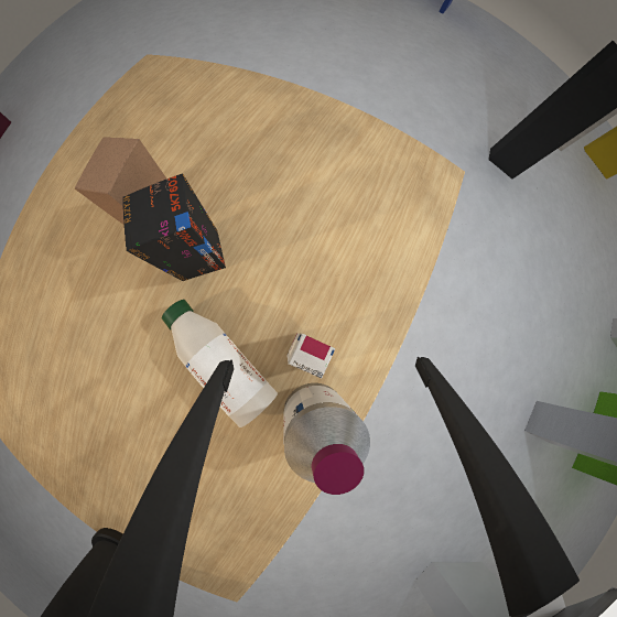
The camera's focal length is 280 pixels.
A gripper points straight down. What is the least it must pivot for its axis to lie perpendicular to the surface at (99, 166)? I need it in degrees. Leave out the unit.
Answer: 0
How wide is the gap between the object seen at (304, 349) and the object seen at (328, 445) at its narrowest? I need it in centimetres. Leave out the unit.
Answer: 2
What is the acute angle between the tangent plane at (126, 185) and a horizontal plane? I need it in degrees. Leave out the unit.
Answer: 90
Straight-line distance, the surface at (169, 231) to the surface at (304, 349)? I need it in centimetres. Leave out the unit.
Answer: 13
